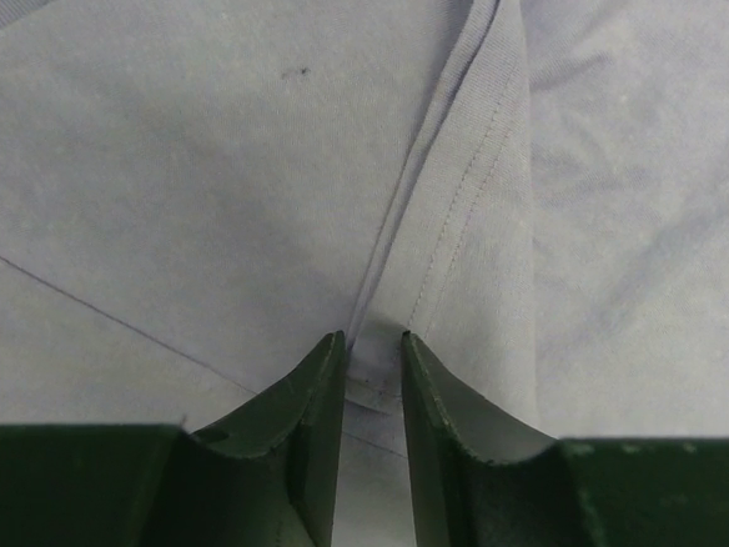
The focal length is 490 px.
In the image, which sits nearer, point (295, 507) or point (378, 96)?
point (295, 507)

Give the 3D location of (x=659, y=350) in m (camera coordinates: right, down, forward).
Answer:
(0.103, 0.027, 0.166)

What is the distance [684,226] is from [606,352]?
0.162ft

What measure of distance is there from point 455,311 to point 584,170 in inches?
2.42

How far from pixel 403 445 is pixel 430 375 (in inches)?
2.70

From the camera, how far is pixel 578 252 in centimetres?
16.0

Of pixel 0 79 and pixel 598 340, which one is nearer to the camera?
pixel 0 79

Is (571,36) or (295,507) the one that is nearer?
(295,507)

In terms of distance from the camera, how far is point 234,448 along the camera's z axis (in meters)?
0.065

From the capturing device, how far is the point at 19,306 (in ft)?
0.493

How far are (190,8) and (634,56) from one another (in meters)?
0.135

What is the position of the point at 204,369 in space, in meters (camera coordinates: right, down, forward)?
(-0.051, 0.030, 0.157)

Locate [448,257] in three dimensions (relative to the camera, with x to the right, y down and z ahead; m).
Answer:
(0.027, -0.005, 0.157)

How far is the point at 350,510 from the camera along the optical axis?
16.6 cm

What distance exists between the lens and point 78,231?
14.8cm

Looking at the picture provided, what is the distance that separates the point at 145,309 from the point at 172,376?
0.076 ft

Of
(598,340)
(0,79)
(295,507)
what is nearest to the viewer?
(295,507)

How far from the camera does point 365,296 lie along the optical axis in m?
0.157

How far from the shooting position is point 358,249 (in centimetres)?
15.5

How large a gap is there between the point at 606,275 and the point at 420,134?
3.05 inches

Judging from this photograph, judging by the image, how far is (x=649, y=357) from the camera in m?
0.166

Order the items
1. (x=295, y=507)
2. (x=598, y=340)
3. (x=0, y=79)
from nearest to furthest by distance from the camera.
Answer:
(x=295, y=507) < (x=0, y=79) < (x=598, y=340)

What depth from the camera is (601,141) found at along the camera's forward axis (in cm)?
15.5
